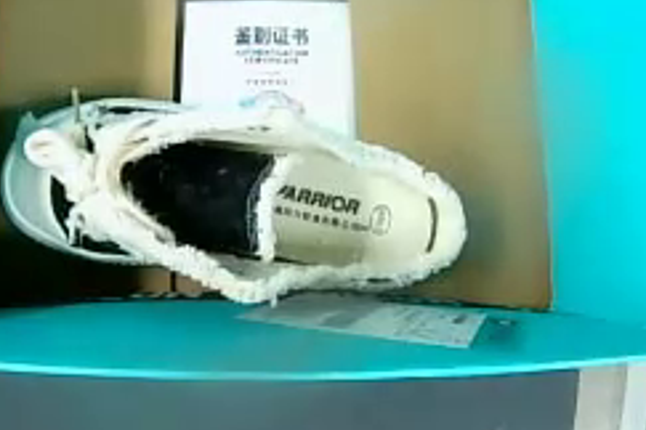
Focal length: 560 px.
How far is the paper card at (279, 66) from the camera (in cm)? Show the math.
Actual size ≈ 11.2 cm
Opposite edges: (179, 66), (352, 66)
Size in the image = 352 − 179 = 173 px
Distance = focal length × actual size ÷ size in the image = 560 × 11.2 ÷ 173 = 36.3 cm
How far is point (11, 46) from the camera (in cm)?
33.9
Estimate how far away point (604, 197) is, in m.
0.28
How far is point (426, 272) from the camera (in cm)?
30.5
